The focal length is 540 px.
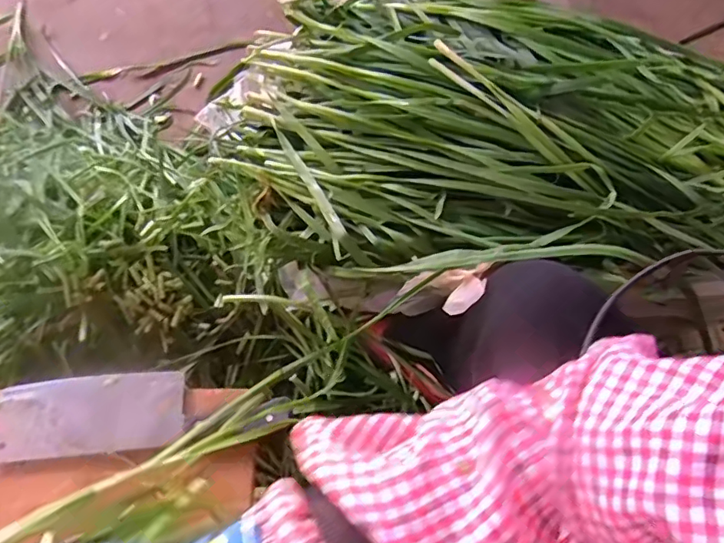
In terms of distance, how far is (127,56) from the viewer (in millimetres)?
1087

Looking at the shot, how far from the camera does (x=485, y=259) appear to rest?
17.70 inches

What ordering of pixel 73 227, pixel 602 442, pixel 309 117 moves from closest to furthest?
pixel 602 442 < pixel 309 117 < pixel 73 227

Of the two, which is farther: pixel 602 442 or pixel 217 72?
pixel 217 72

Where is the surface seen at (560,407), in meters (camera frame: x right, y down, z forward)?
(0.104, 0.071, 0.282)

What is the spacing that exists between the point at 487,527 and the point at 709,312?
1.289 feet

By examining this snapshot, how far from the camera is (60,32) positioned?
1119 millimetres

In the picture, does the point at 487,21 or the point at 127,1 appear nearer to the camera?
the point at 487,21

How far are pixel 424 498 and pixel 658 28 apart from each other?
68.48 inches

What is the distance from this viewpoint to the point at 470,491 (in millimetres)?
273

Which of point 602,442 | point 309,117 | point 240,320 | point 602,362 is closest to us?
point 602,442

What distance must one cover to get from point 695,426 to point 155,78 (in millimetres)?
1090

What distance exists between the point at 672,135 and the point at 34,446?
2.245 ft

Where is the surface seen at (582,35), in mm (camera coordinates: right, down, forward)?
(249, -266, 588)

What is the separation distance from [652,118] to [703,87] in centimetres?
8.0

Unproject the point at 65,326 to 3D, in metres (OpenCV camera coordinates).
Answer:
(-0.353, 0.065, 0.684)

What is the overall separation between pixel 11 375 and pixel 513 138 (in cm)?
63.7

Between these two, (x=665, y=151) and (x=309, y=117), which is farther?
(x=309, y=117)

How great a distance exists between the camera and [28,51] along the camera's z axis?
1.091 meters

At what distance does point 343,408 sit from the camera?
743 millimetres

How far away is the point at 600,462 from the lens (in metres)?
0.253

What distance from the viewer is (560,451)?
0.898 ft

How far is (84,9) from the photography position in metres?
1.152
